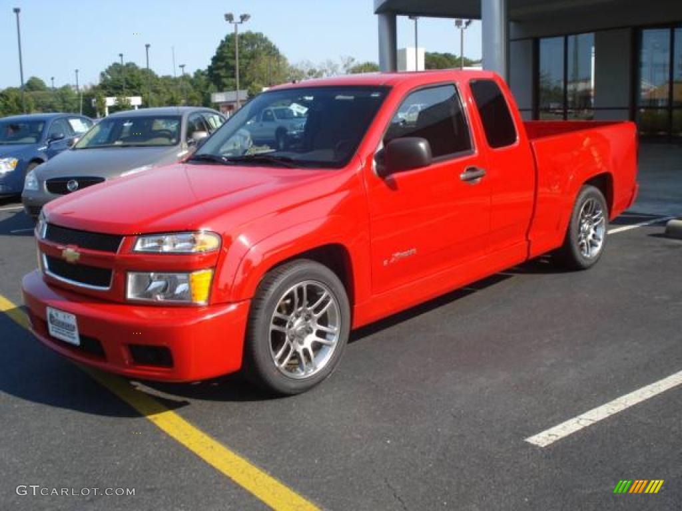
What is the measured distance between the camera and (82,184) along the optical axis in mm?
9281

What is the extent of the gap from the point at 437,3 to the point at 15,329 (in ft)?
50.5

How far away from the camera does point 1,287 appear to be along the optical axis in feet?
22.9

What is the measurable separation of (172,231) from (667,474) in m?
2.57

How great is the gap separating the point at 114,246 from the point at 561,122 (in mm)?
5248

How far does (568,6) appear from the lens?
1962 cm

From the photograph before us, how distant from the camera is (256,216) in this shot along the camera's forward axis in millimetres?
3941

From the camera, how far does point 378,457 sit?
11.4 ft

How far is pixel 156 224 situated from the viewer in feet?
12.6

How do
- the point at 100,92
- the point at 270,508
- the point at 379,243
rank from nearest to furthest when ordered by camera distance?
the point at 270,508 → the point at 379,243 → the point at 100,92

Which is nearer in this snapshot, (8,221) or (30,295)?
(30,295)

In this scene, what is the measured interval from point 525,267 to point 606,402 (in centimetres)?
314

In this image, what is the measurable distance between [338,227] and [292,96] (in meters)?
1.56

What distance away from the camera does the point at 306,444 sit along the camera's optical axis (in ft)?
12.0

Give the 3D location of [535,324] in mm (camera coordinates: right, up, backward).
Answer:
(1396, -496, -5383)

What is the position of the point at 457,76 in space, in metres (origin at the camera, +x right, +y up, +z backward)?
(0.86, 1.32, -5.50)

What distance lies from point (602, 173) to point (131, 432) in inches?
192

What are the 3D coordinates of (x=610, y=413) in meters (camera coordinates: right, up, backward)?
(1.39, -0.82, -3.87)

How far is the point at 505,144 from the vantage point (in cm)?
562

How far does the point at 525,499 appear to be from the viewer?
310 centimetres

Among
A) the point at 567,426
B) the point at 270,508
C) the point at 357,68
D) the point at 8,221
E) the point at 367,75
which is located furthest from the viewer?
the point at 357,68

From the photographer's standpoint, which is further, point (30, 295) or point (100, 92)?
point (100, 92)

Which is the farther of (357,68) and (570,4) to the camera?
(357,68)
